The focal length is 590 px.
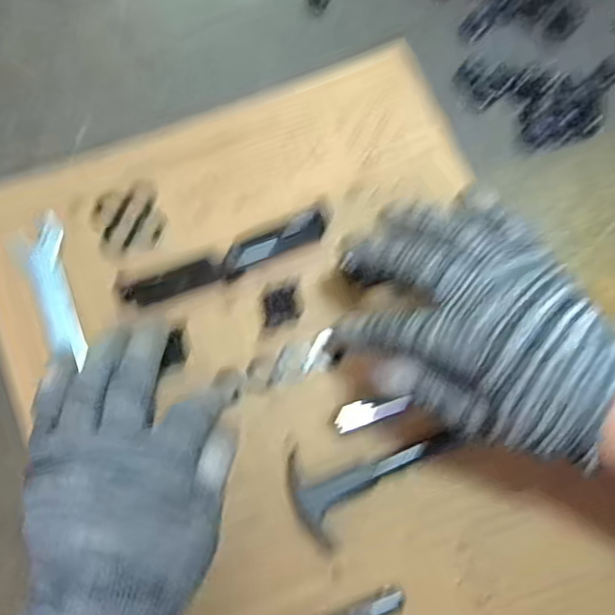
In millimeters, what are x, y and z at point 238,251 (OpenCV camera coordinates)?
(-44, -33, 354)

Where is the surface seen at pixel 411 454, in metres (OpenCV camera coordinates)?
(0.056, 0.082, 0.327)

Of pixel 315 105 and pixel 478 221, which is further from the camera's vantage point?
pixel 315 105

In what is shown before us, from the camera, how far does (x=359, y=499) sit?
1.059 feet

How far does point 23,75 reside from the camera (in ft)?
1.241

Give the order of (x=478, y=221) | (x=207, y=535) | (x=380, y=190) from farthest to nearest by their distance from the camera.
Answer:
(x=380, y=190)
(x=478, y=221)
(x=207, y=535)

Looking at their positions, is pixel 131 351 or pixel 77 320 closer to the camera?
pixel 131 351

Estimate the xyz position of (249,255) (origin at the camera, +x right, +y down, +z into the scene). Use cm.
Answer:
(-3.7, -3.0, 35.4)

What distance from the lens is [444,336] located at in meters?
0.277

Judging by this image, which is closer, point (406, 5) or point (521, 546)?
point (521, 546)

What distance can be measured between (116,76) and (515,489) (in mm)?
355

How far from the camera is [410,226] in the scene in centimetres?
31.2

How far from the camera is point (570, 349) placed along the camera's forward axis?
0.271 m

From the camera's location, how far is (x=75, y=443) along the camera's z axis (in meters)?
0.255

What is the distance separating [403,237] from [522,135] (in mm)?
144

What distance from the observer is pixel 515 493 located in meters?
0.331

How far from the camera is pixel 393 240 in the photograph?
1.010ft

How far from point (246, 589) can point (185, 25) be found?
0.360 m

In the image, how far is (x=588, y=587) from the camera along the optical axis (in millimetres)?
323

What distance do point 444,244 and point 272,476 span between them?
0.155m

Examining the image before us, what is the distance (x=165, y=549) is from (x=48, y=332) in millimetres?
152

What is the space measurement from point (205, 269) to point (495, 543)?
0.733 feet

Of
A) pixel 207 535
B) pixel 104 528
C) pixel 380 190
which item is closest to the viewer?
pixel 104 528
